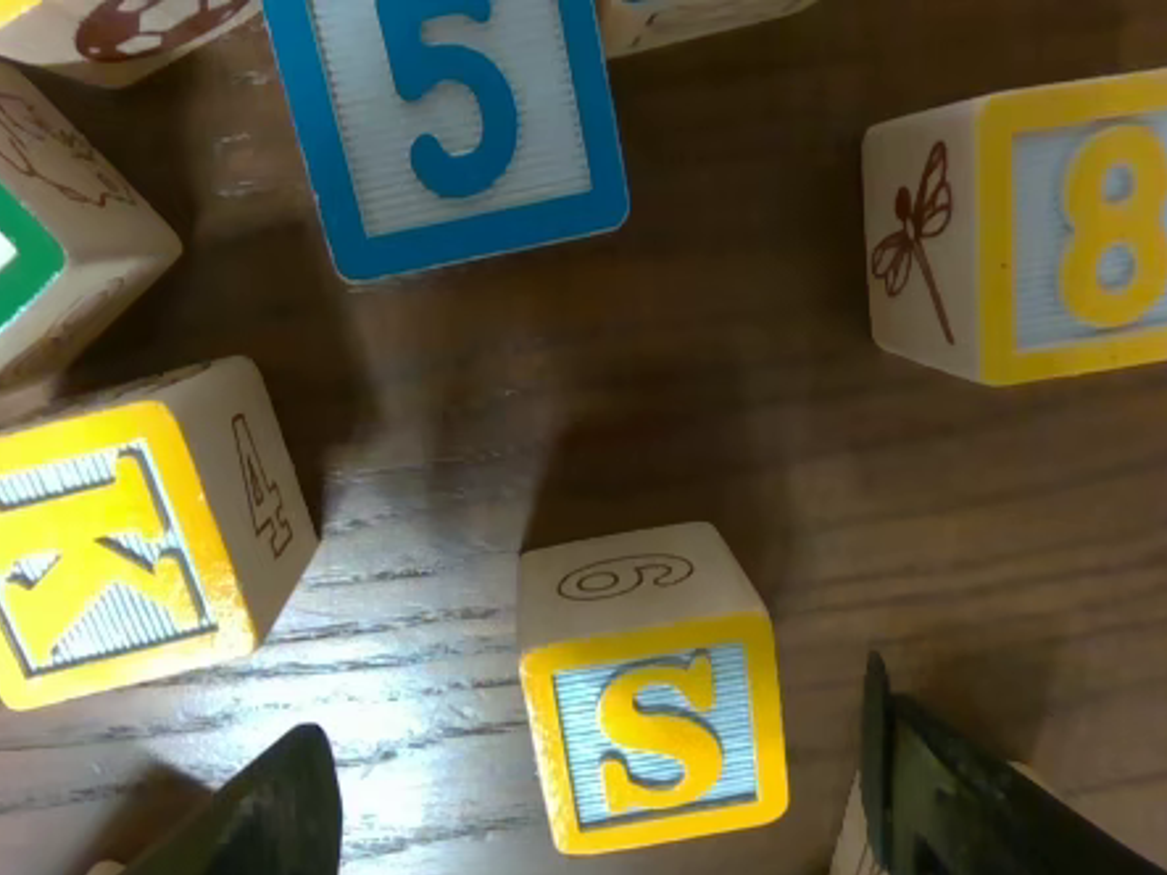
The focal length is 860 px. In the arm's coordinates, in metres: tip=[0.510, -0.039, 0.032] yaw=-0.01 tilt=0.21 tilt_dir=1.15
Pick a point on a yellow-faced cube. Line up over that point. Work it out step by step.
Yellow-faced cube: pixel (646, 623)
Spot straight below the gripper: (574, 744)
Error right in the picture ≈ 0.009 m
Error up in the picture ≈ 0.015 m
Picture right, in the arm's axes = (cos(yaw), sin(yaw)) = (cos(-0.01), sin(-0.01)) = (1.000, -0.010)
Picture up, in the arm's axes = (-sin(yaw), cos(yaw)) = (0.010, 1.000)
Move = error right × picture right + error up × picture up = 0.009 × (1.000, -0.010) + 0.015 × (0.010, 1.000) = (0.009, 0.015) m
Goal = tip + move = (0.510, -0.039) + (0.009, 0.015) = (0.519, -0.024) m
Distance to move = √(0.009² + 0.015²) = 0.017 m
Lined up to begin with (within 0.02 m)? 0.017 < 0.02, so yes
